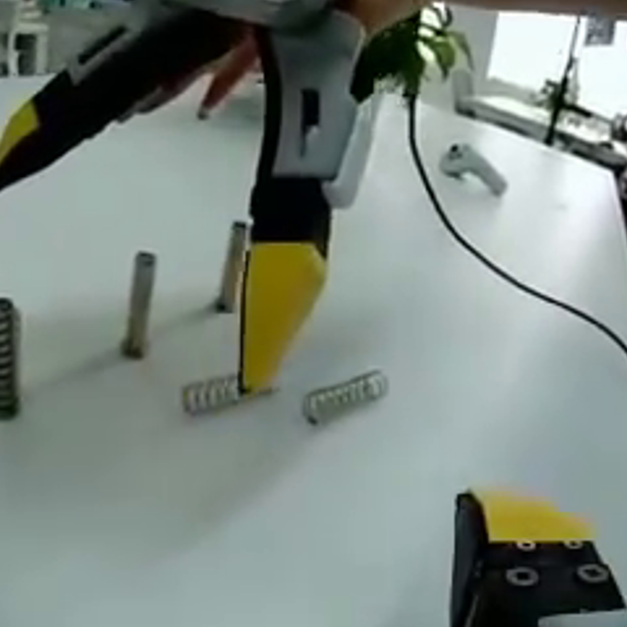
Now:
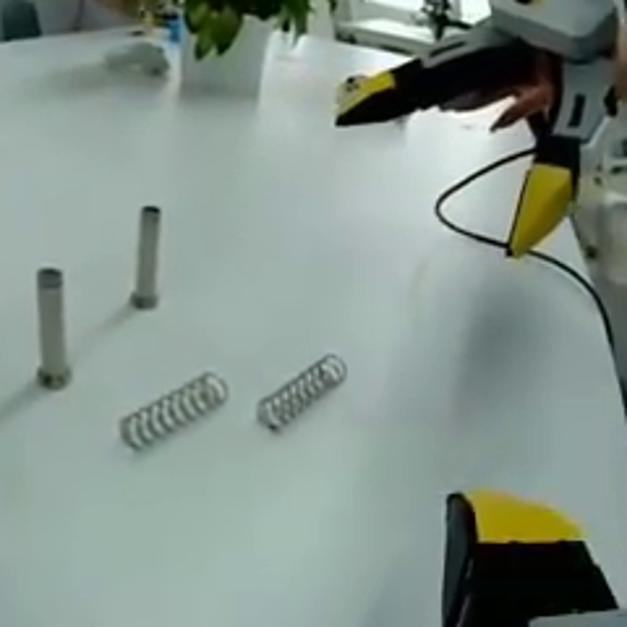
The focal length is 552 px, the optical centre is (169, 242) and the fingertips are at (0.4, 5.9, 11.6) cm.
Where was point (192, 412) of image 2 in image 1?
[246, 395]
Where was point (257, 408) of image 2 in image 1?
[303, 401]
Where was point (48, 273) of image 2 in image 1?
[145, 256]
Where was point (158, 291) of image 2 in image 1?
[235, 298]
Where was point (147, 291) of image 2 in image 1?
[228, 296]
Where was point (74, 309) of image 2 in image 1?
[160, 300]
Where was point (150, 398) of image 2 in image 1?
[212, 376]
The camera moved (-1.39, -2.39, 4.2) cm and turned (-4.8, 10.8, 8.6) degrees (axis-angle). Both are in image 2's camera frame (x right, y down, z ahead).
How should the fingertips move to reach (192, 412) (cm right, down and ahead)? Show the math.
Match in image 1: (246, 395)
Lens distortion: small
With the camera's turn undone = (246, 395) rotated by (4.8, -10.8, -8.6) degrees = (159, 340)
Disparity in y = 340 - 412 = -72 px
Pixels from centre = 340 - 242 = 98 px
Depth = (focal length * move down - pixels from centre * move ahead) / disparity = (552 * (-2.39) - 98 * 4.2) / (-72) = (-1319.28 - 411.6) / (-72) = -1730.88 / (-72) = 24.0 cm
Right of the camera ~ 1.1 cm
Down from the camera ~ 7.7 cm
From the fingertips = (right, down, depth) - fingertips = (1.1, 7.7, 24.0) - (0.4, 5.9, 11.6) = (0.7, 1.8, 12.4) cm
Between the fingers? no
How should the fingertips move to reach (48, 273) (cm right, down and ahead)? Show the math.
Match in image 1: (145, 256)
Lens distortion: small
With the camera's turn undone = (145, 256) rotated by (4.8, -10.8, -8.6) degrees = (38, 221)
Disparity in y = 221 - 273 = -52 px
Pixels from centre = 221 - 242 = -21 px
Depth = (focal length * move down - pixels from centre * move ahead) / disparity = (552 * (-2.39) - (-21) * 4.2) / (-52) = (-1319.28 - (-88.2)) / (-52) = -1231.08 / (-52) = 23.7 cm
Right of the camera = (x - centre x) * depth / focal length = (48 - 169) * 23.7 / 552 = -5.2 cm
Down from the camera = (y - centre y) * depth / focal length = (273 - 242) * 23.7 / 552 = 1.3 cm
From the fingertips = (right, down, depth) - fingertips = (-5.2, 1.3, 23.7) - (0.4, 5.9, 11.6) = (-5.6, -4.6, 12.1) cm
Between the fingers? no
